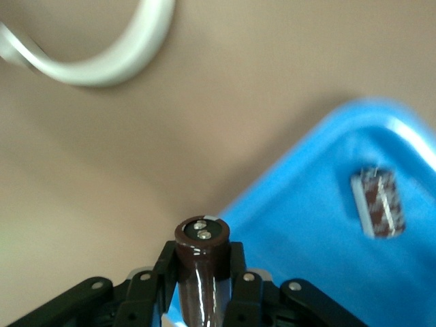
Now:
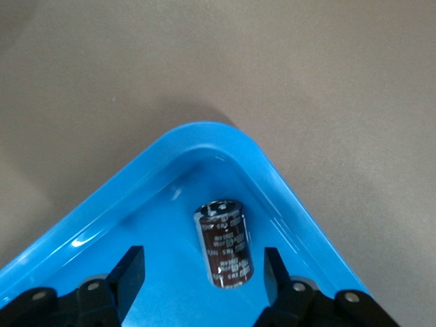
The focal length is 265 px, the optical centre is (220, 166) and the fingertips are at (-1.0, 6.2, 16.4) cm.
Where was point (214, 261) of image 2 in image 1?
[375, 217]
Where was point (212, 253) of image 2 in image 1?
[373, 211]
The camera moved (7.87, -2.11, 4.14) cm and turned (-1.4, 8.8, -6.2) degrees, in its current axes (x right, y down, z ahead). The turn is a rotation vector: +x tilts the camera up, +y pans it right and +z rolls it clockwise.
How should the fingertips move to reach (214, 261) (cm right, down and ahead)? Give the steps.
In image 1: (375, 217)
Lens distortion: small
Corrected for the turn = (375, 217) rotated by (1.4, -8.8, 6.2) degrees = (319, 220)
Parallax in x = 319 - 214 = 105 px
Pixels from centre = 319 - 220 = 99 px
Depth = (focal length × move right - pixels from centre × move ahead) / parallax = (265 × 7.87 - 99 × 4.14) / 105 = (2085.55 - 409.86) / 105 = 1675.69 / 105 = 16.0 cm
Right of the camera = (x - centre x) × depth / focal length = (214 - 220) × 16.0 / 265 = -0.4 cm
Down from the camera = (y - centre y) × depth / focal length = (261 - 166) × 16.0 / 265 = 5.7 cm
Offset = (right, down, depth) - fingertips = (-0.4, 5.7, 16.0) - (-1.0, 6.2, 16.4) = (0.6, -0.5, -0.4) cm
Between the fingers? yes
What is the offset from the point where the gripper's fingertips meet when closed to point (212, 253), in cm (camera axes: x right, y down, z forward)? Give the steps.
In image 1: (373, 211)
Lens distortion: small
Corrected for the turn = (373, 211) rotated by (1.4, -8.8, 6.2) degrees = (318, 214)
Parallax in x = 318 - 212 = 106 px
Pixels from centre = 318 - 220 = 98 px
Depth = (focal length × move right - pixels from centre × move ahead) / parallax = (265 × 7.87 - 98 × 4.14) / 106 = (2085.55 - 405.72) / 106 = 1679.83 / 106 = 15.8 cm
Right of the camera = (x - centre x) × depth / focal length = (212 - 220) × 15.8 / 265 = -0.5 cm
Down from the camera = (y - centre y) × depth / focal length = (253 - 166) × 15.8 / 265 = 5.2 cm
Offset = (right, down, depth) - fingertips = (-0.5, 5.2, 15.8) - (-1.0, 6.2, 16.4) = (0.5, -1.0, -0.6) cm
Between the fingers? maybe
